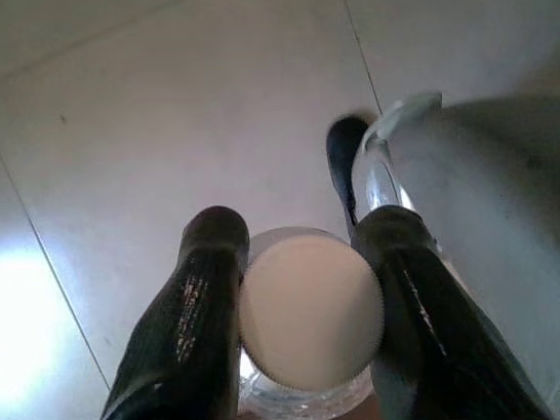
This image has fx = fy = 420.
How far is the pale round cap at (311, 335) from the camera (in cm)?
7.6
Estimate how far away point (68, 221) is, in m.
0.634
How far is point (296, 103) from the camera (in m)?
0.575
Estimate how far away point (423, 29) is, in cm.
56.5
